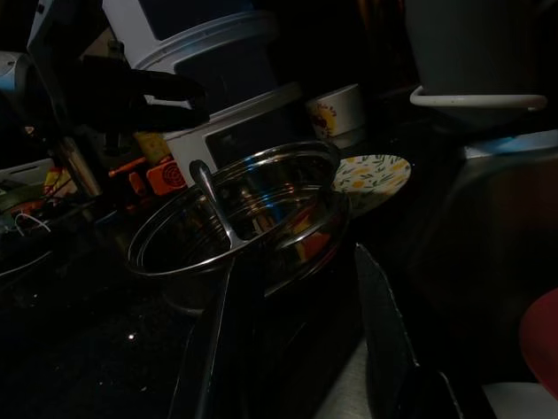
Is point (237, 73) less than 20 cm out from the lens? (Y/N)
N
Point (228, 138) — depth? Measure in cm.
48.9 cm
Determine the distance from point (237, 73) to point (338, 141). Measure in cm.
17.5 cm
